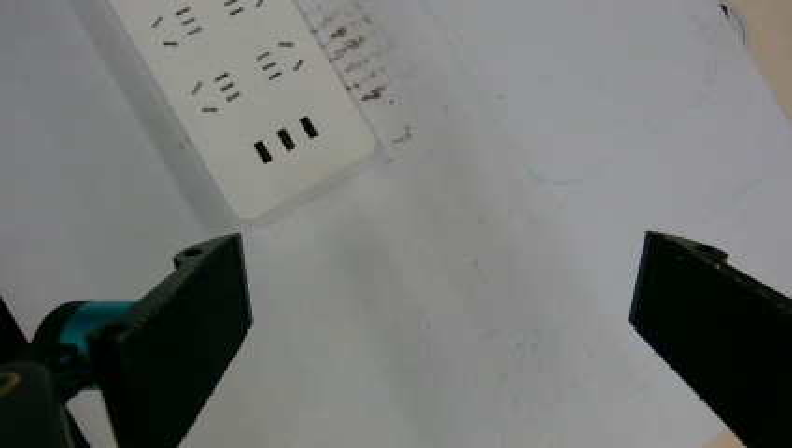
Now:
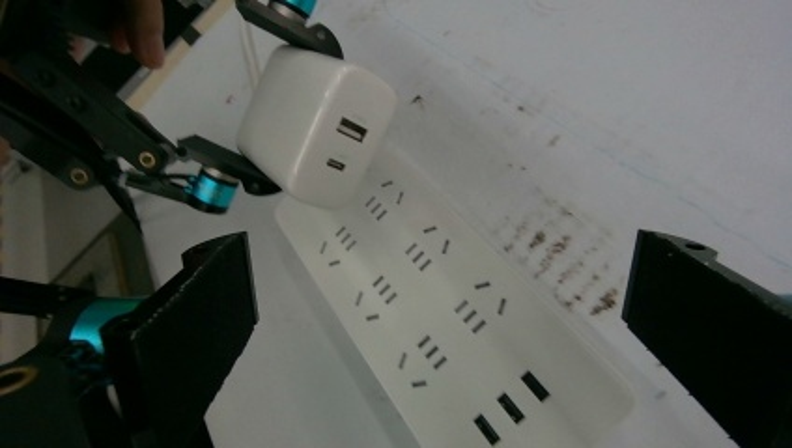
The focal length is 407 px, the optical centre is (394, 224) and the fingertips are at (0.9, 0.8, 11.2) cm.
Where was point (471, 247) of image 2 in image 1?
[284, 7]
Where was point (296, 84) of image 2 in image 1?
out of view
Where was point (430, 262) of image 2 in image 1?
[242, 10]
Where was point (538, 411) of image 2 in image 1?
[307, 145]
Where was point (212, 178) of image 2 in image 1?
out of view
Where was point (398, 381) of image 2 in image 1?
[189, 104]
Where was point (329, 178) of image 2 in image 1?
out of view
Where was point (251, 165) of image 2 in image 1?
out of view
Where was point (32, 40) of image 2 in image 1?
out of view
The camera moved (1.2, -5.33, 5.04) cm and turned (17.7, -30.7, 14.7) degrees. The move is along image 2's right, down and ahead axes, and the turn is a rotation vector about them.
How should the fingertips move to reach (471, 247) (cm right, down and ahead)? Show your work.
Same point in image 1: (284, 7)
Lens distortion: small
Without the rotation = (284, 7) rotated by (-17.7, 30.7, -14.7) degrees = (476, 157)
Parallax in y = 157 - 247 = -90 px
Pixels from centre = 157 - 224 = -67 px
Depth = (focal length * move down - pixels from centre * move ahead) / parallax = (407 * (-5.33) - (-67) * 5.04) / (-90) = (-2169.31 - (-337.68)) / (-90) = -1831.63 / (-90) = 20.4 cm
Right of the camera = (x - centre x) * depth / focal length = (471 - 394) * 20.4 / 407 = 3.9 cm
Down from the camera = (y - centre y) * depth / focal length = (247 - 224) * 20.4 / 407 = 1.2 cm
Offset = (right, down, depth) - fingertips = (3.9, 1.2, 20.4) - (0.9, 0.8, 11.2) = (3.0, 0.4, 9.2) cm
Between the fingers? no
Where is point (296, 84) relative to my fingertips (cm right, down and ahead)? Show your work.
Same point in image 1: out of view, so can't triangulate
Estimated depth ≈ 13.8 cm
Right of the camera = (x - centre x) * depth / focal length = (296 - 394) * 13.8 / 407 = -3.3 cm
Down from the camera = (y - centre y) * depth / focal length = (84 - 224) * 13.8 / 407 = -4.7 cm
Offset = (right, down, depth) - fingertips = (-3.3, -4.7, 13.8) - (0.9, 0.8, 11.2) = (-4.2, -5.5, 2.6) cm
Between the fingers? no
